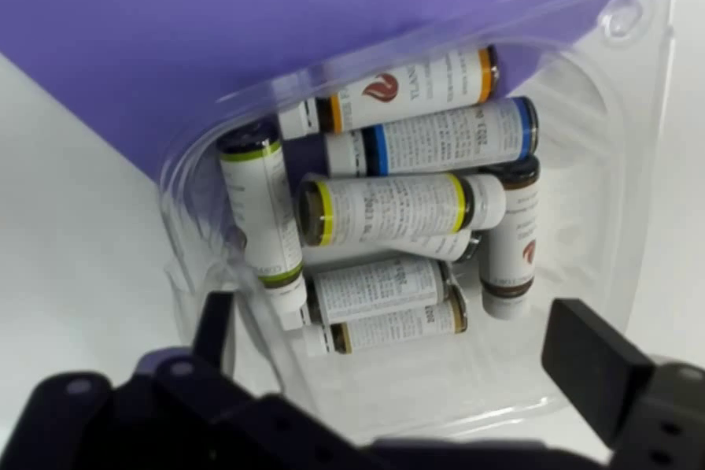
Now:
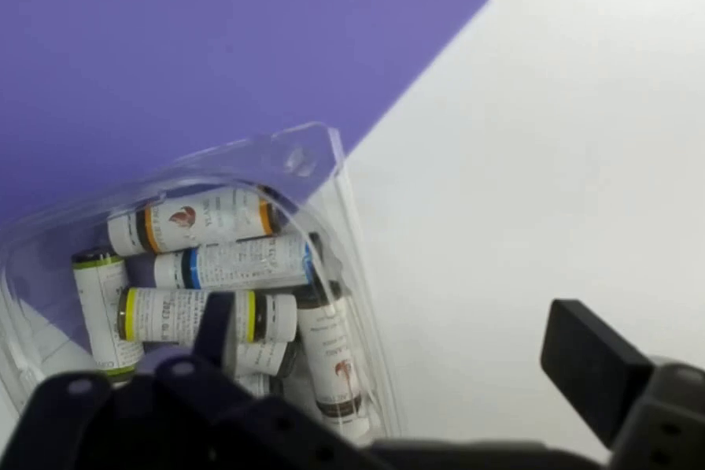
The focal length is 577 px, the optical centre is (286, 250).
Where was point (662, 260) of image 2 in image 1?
out of view
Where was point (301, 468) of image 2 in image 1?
on the gripper
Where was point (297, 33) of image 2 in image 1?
out of view
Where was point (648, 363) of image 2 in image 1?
on the gripper
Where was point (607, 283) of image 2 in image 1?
out of view
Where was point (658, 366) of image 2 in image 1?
on the gripper
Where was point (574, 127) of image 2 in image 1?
out of view
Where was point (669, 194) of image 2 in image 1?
out of view
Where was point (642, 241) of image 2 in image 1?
out of view
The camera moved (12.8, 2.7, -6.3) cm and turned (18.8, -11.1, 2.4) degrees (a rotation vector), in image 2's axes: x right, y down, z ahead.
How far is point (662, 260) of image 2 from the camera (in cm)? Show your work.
Same point in image 1: out of view, so can't triangulate
Depth: about 27.4 cm
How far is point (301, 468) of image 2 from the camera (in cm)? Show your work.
Same point in image 1: it moves with the camera, so can't triangulate
Depth: about 8.2 cm
